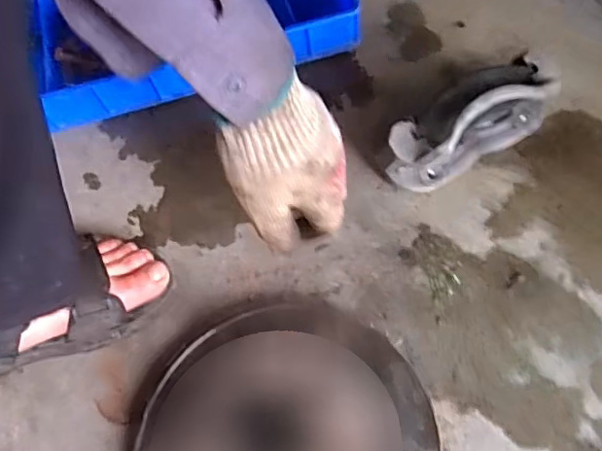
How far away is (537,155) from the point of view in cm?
59.4

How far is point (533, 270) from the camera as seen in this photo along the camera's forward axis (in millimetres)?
542

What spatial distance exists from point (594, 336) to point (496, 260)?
0.372 feet

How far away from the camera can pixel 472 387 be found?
50.2 centimetres

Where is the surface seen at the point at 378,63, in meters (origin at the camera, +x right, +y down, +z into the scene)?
(0.096, -0.199, 0.679)

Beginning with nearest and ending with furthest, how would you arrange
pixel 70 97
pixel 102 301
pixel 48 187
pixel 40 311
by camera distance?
pixel 48 187 < pixel 40 311 < pixel 102 301 < pixel 70 97

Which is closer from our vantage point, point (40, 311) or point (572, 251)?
point (40, 311)

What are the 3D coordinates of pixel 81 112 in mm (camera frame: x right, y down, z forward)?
(-249, -129, 649)

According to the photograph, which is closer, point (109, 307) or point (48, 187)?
point (48, 187)

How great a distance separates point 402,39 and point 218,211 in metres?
0.317

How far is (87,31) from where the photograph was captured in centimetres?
35.2

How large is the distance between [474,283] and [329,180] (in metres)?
0.243

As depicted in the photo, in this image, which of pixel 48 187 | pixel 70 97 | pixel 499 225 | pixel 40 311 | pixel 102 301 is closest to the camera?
pixel 48 187

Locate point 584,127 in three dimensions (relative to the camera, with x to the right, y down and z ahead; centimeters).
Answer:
(31.9, -11.0, 60.7)

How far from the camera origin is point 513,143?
0.602m

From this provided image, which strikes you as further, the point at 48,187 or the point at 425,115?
the point at 425,115

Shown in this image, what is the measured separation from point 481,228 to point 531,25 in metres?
0.303

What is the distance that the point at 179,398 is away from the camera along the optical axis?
45.8 cm

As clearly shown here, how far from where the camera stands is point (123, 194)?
63.1 centimetres

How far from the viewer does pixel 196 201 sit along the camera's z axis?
2.025 feet

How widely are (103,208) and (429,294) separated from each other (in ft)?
1.189

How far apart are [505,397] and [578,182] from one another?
24.4 cm

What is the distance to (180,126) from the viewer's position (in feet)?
2.161
